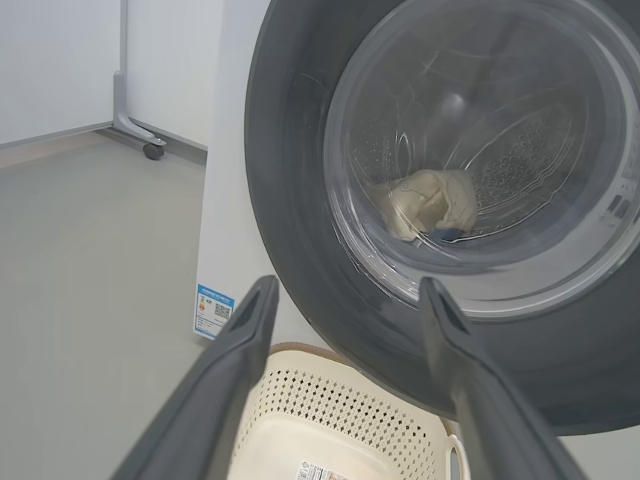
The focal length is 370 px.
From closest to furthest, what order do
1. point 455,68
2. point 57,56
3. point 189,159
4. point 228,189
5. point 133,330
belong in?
point 455,68 → point 228,189 → point 133,330 → point 57,56 → point 189,159

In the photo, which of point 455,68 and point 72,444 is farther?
point 72,444

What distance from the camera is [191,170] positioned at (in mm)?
1258

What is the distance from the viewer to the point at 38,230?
84.6 centimetres

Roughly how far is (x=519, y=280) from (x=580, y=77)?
0.23m

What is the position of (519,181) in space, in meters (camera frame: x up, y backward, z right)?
(0.069, -0.418, 0.238)

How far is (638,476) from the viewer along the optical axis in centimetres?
63.6

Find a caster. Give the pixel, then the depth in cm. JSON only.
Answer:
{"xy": [151, 150], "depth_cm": 125.5}

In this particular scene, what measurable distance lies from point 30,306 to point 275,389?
0.48 metres

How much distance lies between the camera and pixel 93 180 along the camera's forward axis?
1.08 meters

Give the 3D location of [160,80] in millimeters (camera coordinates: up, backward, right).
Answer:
(516, -1197, -516)

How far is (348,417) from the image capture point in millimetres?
568

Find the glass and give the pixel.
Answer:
[429, 201]

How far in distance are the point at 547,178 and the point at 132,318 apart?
0.71m

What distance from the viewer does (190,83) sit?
1165 mm

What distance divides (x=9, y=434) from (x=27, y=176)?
2.547 feet

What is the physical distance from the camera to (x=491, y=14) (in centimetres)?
32.9

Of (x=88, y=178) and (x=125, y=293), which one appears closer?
(x=125, y=293)

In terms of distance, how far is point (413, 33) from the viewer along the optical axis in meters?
0.35
